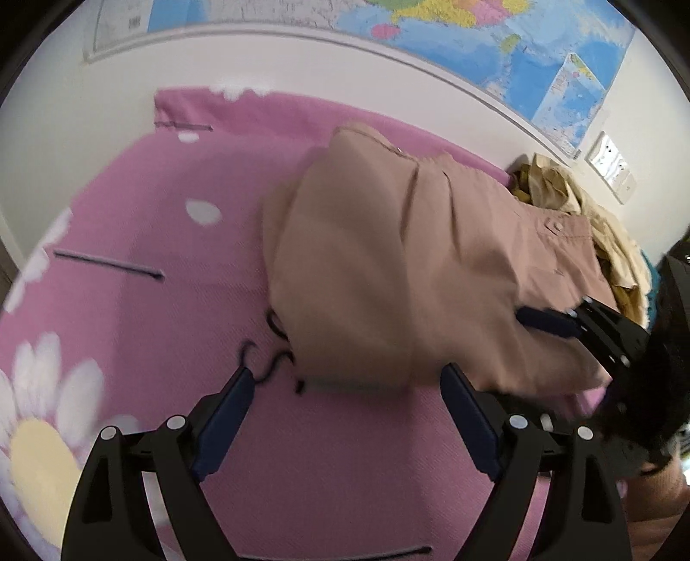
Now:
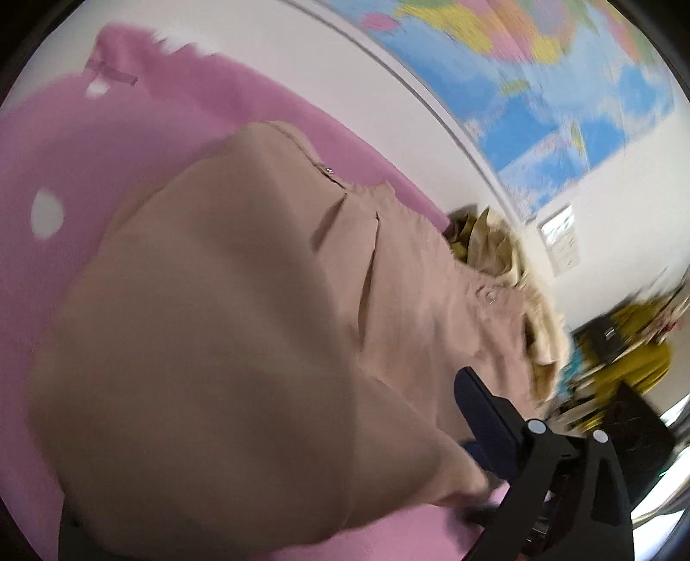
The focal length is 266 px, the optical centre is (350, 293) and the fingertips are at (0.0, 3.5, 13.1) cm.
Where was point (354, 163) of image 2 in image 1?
[415, 144]
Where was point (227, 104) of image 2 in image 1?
[299, 126]
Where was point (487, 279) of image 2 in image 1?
[551, 212]
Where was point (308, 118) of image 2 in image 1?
[366, 121]
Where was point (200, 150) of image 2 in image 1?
[304, 158]
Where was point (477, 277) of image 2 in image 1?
[542, 212]
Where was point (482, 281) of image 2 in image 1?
[547, 214]
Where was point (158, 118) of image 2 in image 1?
[250, 147]
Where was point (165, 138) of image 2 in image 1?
[266, 157]
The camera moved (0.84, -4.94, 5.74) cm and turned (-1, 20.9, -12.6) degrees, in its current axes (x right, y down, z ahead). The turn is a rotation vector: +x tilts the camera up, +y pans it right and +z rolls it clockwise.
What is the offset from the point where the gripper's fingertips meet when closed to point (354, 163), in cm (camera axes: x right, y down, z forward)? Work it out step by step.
Match in image 1: (415, 144)
Lens distortion: too large to triangulate
Estimated depth ~ 28.4 cm
Right of the camera ~ 0.5 cm
Down from the camera ~ -15.1 cm
Offset = (right, down, depth) - fingertips = (0.5, -15.1, 28.4) - (0.0, 3.5, 13.1) = (0.5, -18.6, 15.3) cm
Is that point where the fingertips would close? no
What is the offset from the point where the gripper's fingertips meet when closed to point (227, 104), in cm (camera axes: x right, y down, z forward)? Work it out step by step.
Match in image 1: (299, 126)
Lens distortion: too large to triangulate
Estimated depth ~ 19.6 cm
Right of the camera ~ -12.4 cm
Down from the camera ~ -19.1 cm
Offset = (right, down, depth) - fingertips = (-12.4, -19.1, 19.6) - (0.0, 3.5, 13.1) = (-12.4, -22.6, 6.5) cm
Is that point where the fingertips would close? no
